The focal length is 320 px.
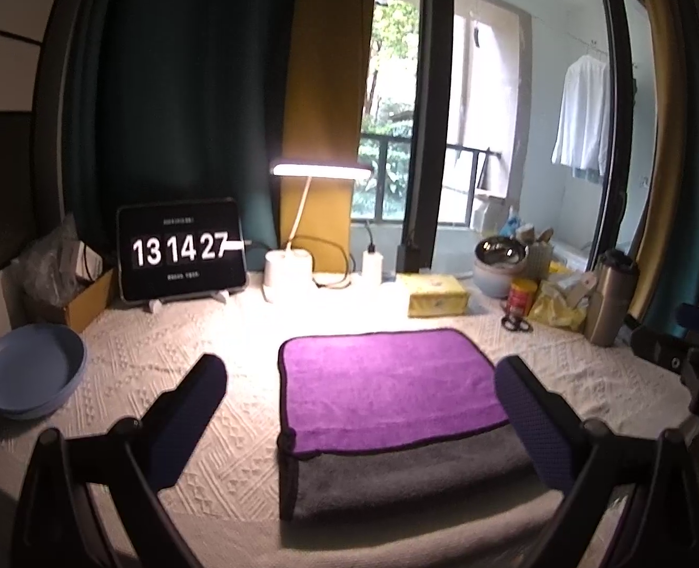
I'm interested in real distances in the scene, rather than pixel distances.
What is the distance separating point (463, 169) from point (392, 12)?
153.5 cm

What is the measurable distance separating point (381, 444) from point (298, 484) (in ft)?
0.33

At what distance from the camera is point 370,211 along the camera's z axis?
2.32 m

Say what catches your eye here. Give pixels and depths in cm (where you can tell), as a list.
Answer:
- lit desk lamp (292,264): 60.7 cm
- white textured tablecloth (192,349): 42.6 cm
- towel (386,380): 40.6 cm
- tablet clock (181,251): 54.3 cm
- blue bowl (31,370)
- yellow tissue pack (436,296): 56.3 cm

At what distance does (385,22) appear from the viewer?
2.06 m

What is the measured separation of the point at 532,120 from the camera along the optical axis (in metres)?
2.00

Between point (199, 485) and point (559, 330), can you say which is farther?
point (559, 330)

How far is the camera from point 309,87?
19.34 inches

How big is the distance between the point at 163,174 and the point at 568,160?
2.15 metres

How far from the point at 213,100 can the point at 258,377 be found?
487 millimetres

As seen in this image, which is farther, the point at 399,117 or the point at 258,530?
the point at 399,117

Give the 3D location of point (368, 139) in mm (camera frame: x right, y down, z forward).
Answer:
(129, -1001, 2089)

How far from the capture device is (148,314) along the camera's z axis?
0.49m

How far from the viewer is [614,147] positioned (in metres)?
0.82

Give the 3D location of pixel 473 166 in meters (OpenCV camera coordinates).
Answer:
(0.975, -0.918, 2.281)

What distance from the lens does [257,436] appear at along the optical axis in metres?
0.31

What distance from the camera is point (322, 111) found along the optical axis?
1.692 ft

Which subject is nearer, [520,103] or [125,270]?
[125,270]
